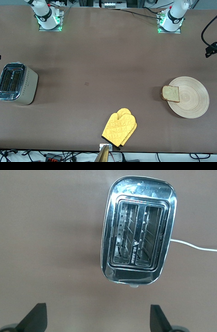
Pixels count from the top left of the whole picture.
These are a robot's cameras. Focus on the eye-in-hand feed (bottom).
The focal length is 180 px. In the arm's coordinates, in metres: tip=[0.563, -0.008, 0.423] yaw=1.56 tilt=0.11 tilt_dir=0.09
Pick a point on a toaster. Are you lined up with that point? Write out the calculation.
Toaster: at (139, 241)
Spot straight below the gripper: (104, 246)
Gap right in the image ≈ 0.080 m
Gap up in the image ≈ 0.009 m
Image right, in the arm's axes = (cos(yaw), sin(yaw)) = (cos(1.56), sin(1.56)) = (0.011, 1.000)
Image up, in the arm's axes = (-sin(yaw), cos(yaw)) = (-1.000, 0.011)
Move = gap right × image right + gap up × image up = 0.080 × (0.011, 1.000) + 0.009 × (-1.000, 0.011) = (-0.008, 0.080) m
Goal = tip + move = (0.563, -0.008) + (-0.008, 0.080) = (0.555, 0.072) m
Distance to move = √((-0.008)² + 0.080²) = 0.080 m
Lined up (within 0.02 m)? 0.080 ≥ 0.02, so no
